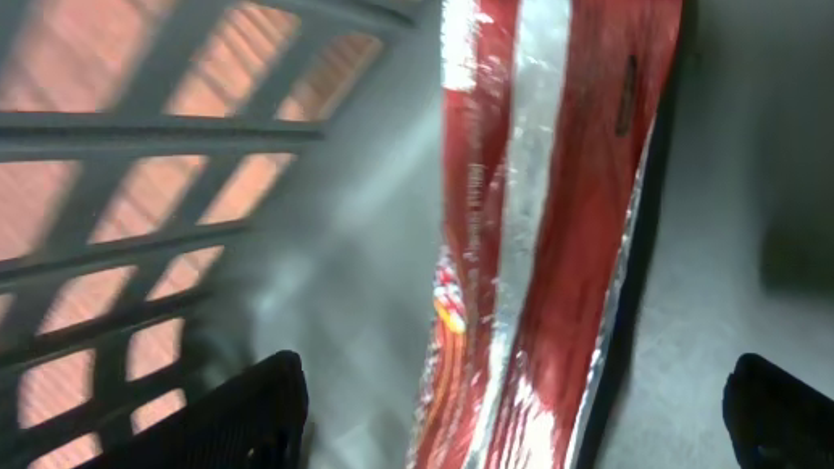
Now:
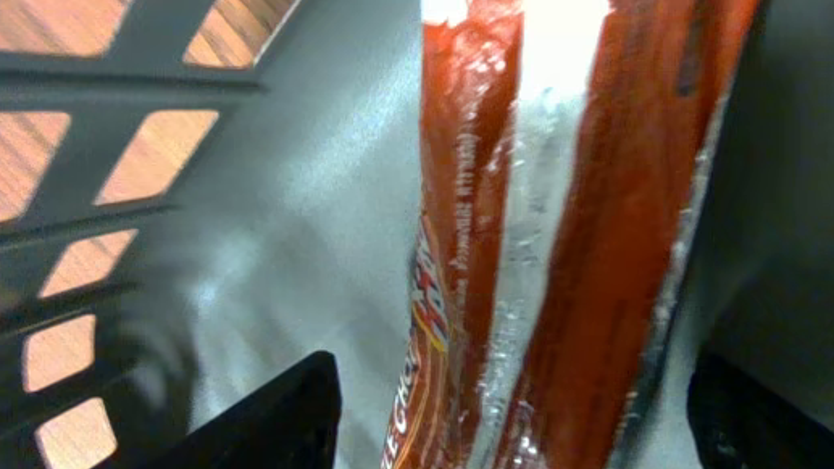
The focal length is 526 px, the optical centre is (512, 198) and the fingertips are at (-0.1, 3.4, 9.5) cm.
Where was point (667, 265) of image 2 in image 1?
[618, 250]
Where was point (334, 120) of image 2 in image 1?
[375, 159]
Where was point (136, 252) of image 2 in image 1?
[219, 266]
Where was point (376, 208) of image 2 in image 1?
[406, 227]
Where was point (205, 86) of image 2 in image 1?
[288, 135]
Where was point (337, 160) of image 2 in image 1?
[377, 190]
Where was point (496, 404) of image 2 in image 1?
[501, 362]
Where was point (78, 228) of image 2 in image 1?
[189, 242]
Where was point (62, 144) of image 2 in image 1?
[192, 178]
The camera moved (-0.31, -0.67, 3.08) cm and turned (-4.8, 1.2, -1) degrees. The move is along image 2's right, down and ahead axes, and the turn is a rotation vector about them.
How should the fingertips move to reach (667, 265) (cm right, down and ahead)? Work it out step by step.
In image 1: (618, 250)
Lens distortion: small
With the camera's turn undone = (618, 250) rotated by (4.8, -1.2, 1) degrees = (606, 207)
Parallax in x = 606 - 667 = -61 px
Pixels from centre = 606 - 512 = 94 px
Depth = (focal length * move right - pixels from centre * move ahead) / parallax = (526 * (-0.31) - 94 * 3.08) / (-61) = (-163.06 - 289.52) / (-61) = -452.58 / (-61) = 7.4 cm
Right of the camera = (x - centre x) * depth / focal length = (667 - 512) * 7.4 / 526 = 2.2 cm
Down from the camera = (y - centre y) * depth / focal length = (265 - 198) * 7.4 / 526 = 0.9 cm
Offset = (right, down, depth) - fingertips = (2.2, 0.9, 7.4) - (-0.1, 3.4, 9.5) = (2.3, -2.5, -2.1) cm
Between the fingers? no
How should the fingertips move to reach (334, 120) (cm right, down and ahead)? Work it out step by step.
In image 1: (375, 159)
Lens distortion: small
With the camera's turn undone = (375, 159) rotated by (4.8, -1.2, 1) degrees = (363, 111)
Parallax in x = 363 - 334 = 29 px
Pixels from centre = 363 - 512 = -149 px
Depth = (focal length * move right - pixels from centre * move ahead) / parallax = (526 * (-0.31) - (-149) * 3.08) / 29 = (-163.06 - (-458.92)) / 29 = 295.86 / 29 = 10.2 cm
Right of the camera = (x - centre x) * depth / focal length = (334 - 512) * 10.2 / 526 = -3.5 cm
Down from the camera = (y - centre y) * depth / focal length = (120 - 198) * 10.2 / 526 = -1.5 cm
Offset = (right, down, depth) - fingertips = (-3.5, -1.5, 10.2) - (-0.1, 3.4, 9.5) = (-3.4, -4.9, 0.7) cm
Between the fingers? no
